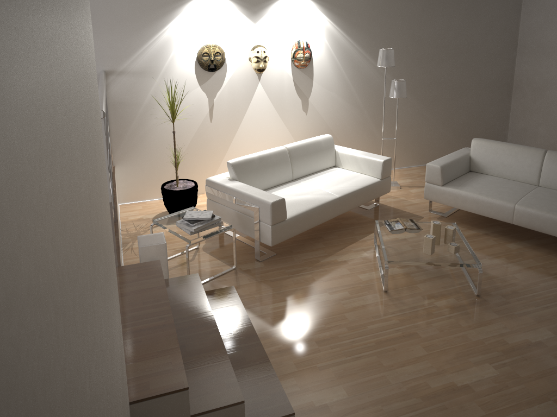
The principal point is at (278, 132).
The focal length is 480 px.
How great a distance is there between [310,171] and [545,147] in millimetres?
3543

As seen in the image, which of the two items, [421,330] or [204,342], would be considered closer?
[204,342]

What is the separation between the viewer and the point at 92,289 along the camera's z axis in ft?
2.04

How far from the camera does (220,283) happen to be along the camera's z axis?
12.3ft

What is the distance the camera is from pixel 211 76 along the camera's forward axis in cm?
536

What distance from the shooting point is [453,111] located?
259 inches

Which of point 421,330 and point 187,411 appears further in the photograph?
point 421,330

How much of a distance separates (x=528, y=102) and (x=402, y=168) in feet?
6.58

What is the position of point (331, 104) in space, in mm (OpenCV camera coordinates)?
(661, -348, 5937)

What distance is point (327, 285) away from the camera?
3.69m

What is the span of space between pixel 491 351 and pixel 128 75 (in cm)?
410

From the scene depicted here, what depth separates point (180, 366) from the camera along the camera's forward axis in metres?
2.22

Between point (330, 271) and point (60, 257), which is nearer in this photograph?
point (60, 257)

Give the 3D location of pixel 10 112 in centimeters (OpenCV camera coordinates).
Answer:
(-13, -1, 23)

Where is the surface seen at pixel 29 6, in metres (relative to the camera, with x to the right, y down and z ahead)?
(-0.17, -0.08, 0.32)

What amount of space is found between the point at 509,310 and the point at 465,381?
868 millimetres

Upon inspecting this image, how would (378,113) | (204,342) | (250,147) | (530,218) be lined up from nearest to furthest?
(204,342) < (530,218) < (250,147) < (378,113)

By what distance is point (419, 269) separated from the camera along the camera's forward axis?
12.9ft

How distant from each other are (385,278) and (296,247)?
0.98 m

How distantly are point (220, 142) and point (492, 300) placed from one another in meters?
3.26

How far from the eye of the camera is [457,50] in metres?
6.38

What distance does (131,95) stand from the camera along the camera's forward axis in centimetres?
511

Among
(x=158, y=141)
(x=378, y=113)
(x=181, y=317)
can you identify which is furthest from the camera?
(x=378, y=113)
